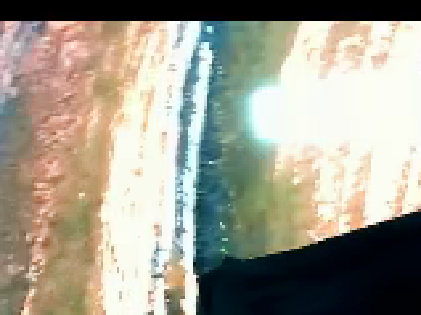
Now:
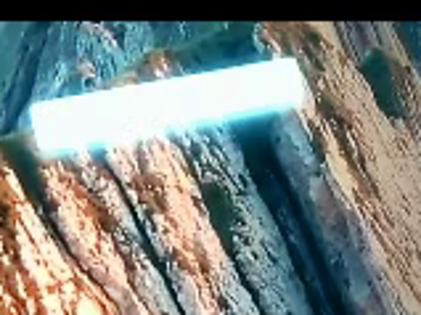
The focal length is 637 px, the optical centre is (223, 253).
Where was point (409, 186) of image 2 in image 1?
out of view
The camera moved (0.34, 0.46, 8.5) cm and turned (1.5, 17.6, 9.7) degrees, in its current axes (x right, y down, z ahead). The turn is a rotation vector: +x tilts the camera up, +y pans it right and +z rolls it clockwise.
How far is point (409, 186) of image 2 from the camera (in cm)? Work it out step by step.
Match in image 1: out of view, so can't triangulate
Depth by eye: about 45.1 cm
